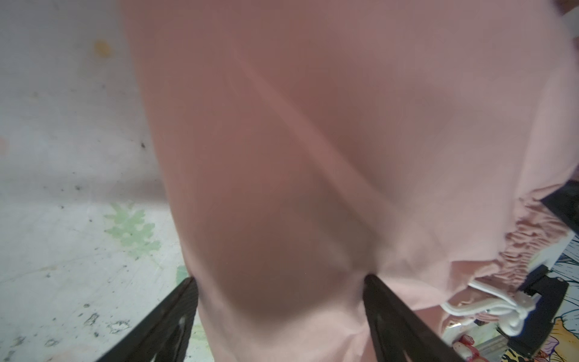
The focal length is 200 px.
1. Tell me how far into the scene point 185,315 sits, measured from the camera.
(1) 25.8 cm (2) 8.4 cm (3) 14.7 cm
(2)
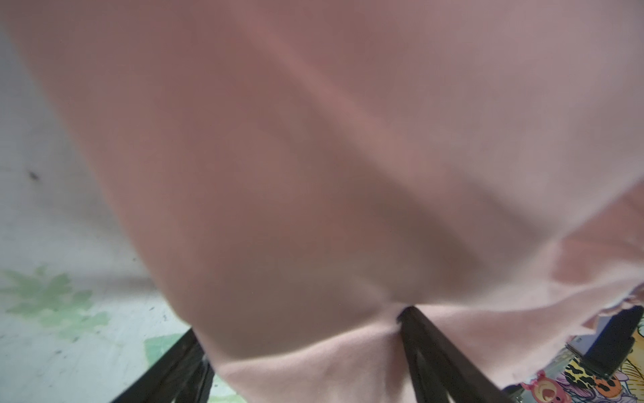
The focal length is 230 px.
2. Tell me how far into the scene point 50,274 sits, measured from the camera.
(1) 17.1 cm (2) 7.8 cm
(2)
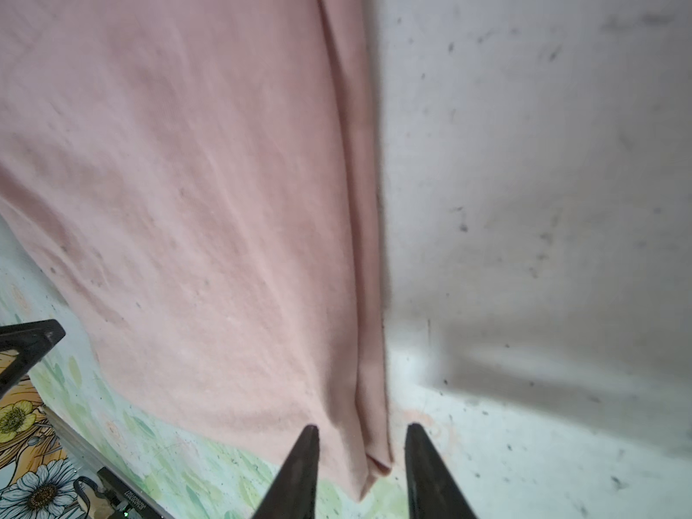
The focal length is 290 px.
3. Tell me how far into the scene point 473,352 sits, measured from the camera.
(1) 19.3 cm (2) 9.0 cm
(2)
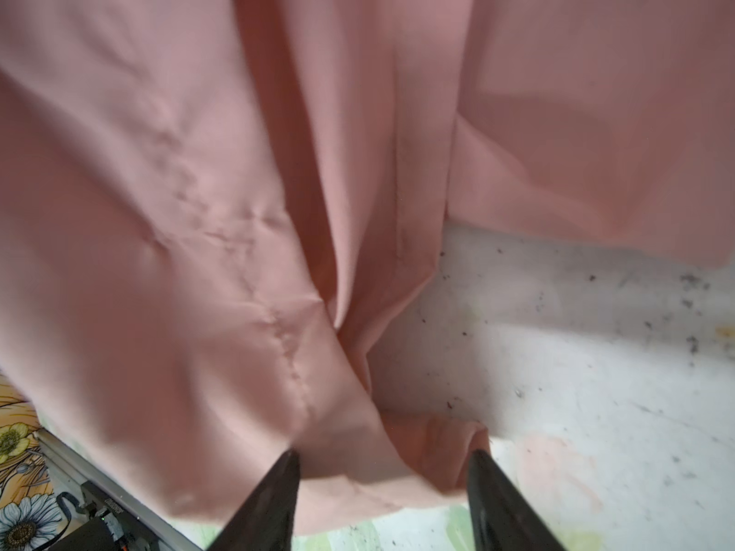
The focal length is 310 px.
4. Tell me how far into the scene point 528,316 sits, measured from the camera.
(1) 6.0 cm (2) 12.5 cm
(2)
